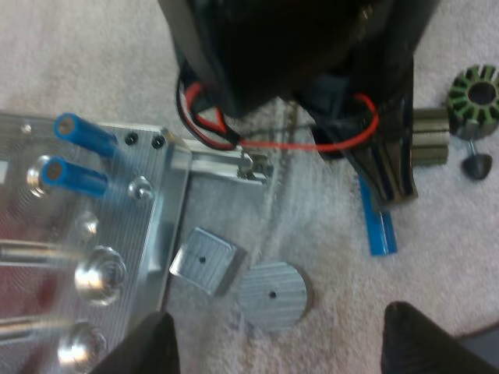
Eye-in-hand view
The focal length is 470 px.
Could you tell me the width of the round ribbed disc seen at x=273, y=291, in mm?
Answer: I'd estimate 48 mm.
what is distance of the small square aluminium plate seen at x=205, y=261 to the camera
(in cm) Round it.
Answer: The camera is 35 cm from the small square aluminium plate seen at x=205, y=261.
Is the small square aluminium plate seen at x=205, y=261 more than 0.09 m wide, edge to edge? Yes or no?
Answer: no
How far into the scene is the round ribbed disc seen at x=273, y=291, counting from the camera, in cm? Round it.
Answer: Its depth is about 33 cm.
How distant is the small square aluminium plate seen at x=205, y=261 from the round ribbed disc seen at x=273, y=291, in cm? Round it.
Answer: About 6 cm.
